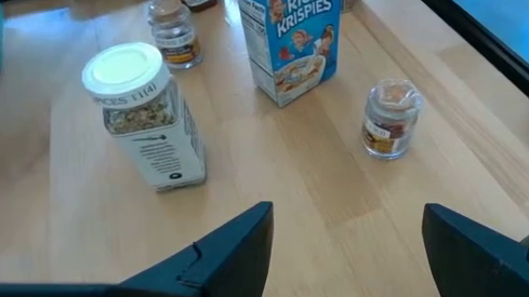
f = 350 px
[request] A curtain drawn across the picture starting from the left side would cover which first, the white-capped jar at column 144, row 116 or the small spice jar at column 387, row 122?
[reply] the white-capped jar
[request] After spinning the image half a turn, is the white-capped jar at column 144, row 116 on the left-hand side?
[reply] no
